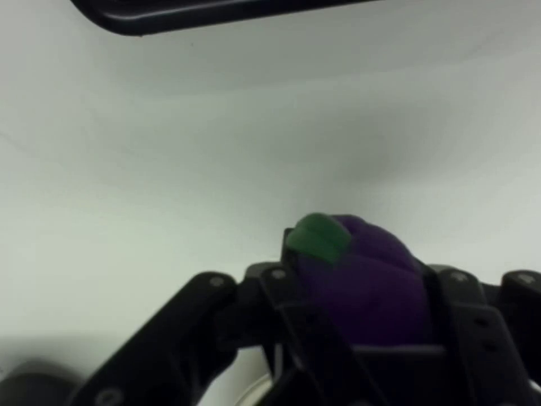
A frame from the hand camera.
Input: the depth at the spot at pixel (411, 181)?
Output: 21.9cm.
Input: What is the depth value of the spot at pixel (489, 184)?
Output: Somewhere near 21.6cm.
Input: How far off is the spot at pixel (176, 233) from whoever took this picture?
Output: Close to 24.4cm.
